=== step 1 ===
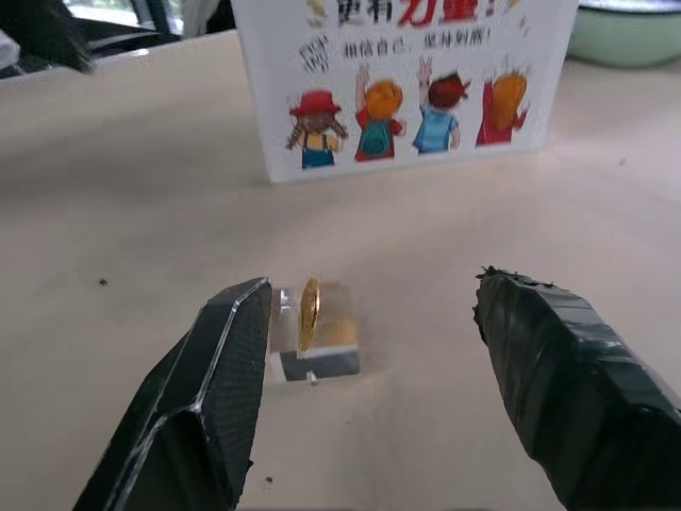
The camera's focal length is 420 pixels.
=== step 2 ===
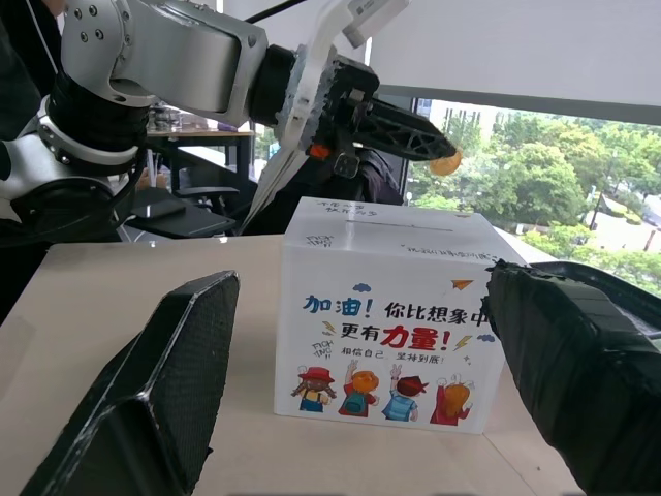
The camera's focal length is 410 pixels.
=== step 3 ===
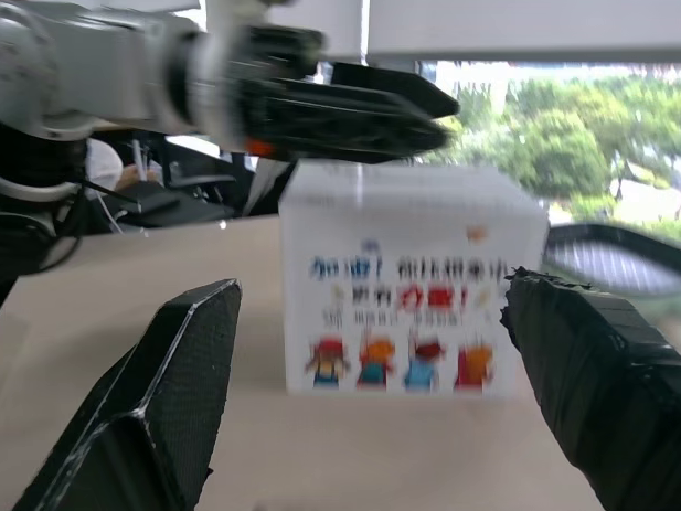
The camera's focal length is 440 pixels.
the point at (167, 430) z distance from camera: 6.3 cm
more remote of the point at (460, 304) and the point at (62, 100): the point at (460, 304)
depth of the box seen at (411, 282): 27.7 cm
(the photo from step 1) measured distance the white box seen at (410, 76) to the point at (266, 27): 7.0 cm
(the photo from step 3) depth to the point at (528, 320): 9.1 cm
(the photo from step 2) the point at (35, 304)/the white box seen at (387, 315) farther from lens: the point at (35, 304)
